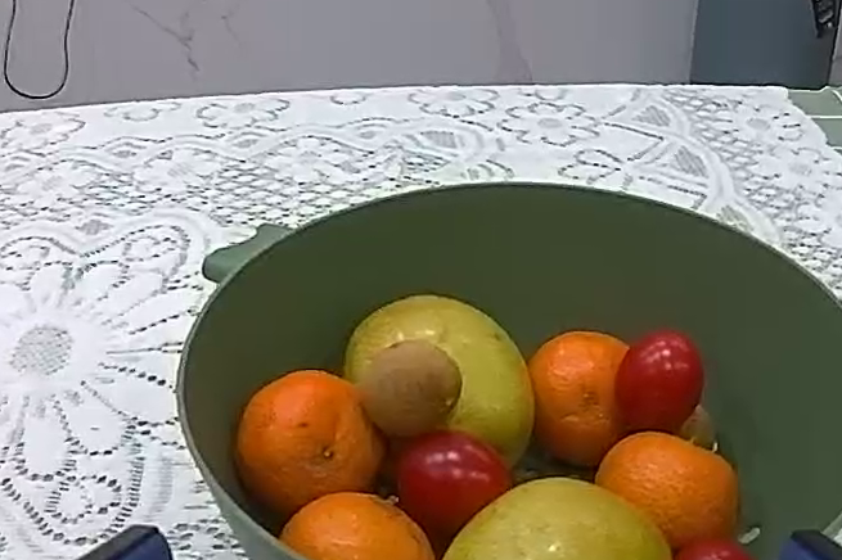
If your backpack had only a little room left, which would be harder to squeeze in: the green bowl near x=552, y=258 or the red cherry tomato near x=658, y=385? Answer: The green bowl.
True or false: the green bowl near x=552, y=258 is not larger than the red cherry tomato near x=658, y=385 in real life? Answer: False.
